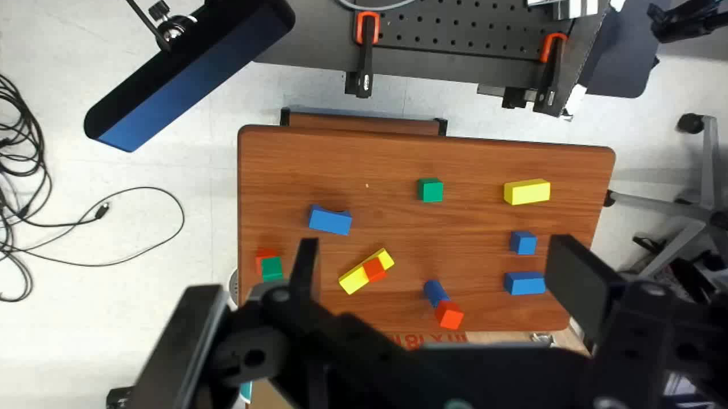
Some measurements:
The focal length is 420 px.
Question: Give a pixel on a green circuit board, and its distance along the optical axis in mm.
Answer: I can't tell, because I don't see any green circuit board.

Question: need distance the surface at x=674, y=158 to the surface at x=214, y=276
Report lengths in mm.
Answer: Around 1722 millimetres.

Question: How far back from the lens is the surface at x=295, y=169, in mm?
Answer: Around 627 millimetres.

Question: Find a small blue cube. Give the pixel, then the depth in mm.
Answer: x=524, y=242, 693 millimetres

